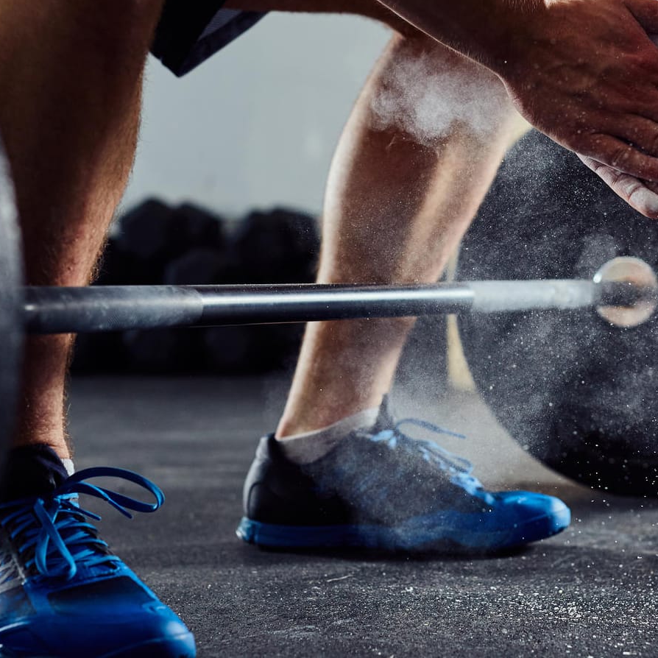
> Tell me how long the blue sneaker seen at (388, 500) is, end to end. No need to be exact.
1 foot
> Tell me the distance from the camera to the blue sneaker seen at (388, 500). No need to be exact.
5 feet
